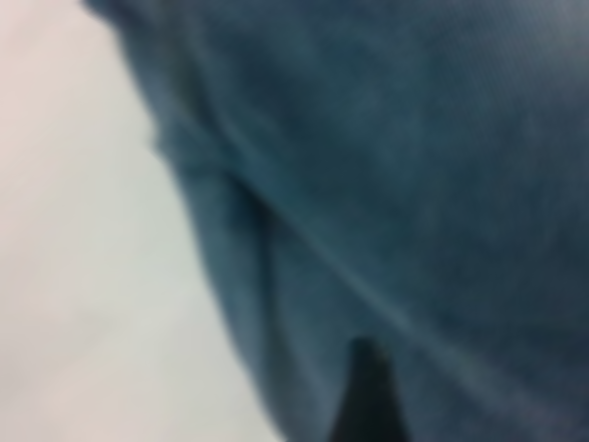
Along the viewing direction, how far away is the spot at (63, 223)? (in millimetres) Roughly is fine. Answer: 319 mm
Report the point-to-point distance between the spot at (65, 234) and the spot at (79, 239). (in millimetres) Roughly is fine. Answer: 12 mm
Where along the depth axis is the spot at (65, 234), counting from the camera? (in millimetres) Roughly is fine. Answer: 319 mm
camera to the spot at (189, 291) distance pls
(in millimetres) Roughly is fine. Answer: 276 mm
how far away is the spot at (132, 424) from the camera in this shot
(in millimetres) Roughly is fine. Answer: 297 mm
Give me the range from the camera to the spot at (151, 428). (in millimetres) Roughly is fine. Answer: 290 mm
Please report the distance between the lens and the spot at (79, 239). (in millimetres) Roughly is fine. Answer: 313 mm
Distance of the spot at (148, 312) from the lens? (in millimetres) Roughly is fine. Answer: 289 mm
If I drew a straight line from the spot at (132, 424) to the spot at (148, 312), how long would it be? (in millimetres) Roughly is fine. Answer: 61 mm
